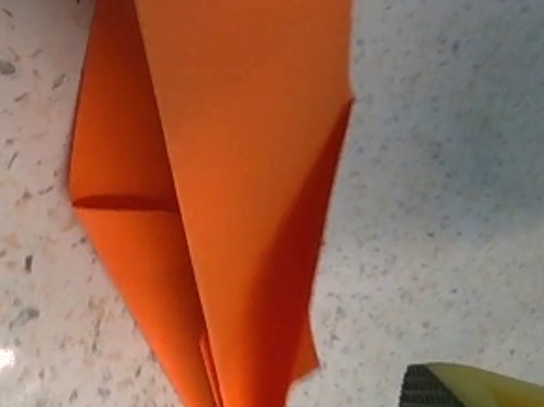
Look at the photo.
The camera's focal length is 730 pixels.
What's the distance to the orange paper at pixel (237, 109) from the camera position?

That's 0.144 m.

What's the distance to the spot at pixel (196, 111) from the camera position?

That's 0.130 m.

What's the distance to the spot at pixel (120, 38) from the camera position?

That's 0.152 m.

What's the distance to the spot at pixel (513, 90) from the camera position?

That's 0.304 m.

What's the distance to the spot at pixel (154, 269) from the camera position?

That's 0.176 m.

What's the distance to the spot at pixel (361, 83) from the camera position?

That's 0.225 m.

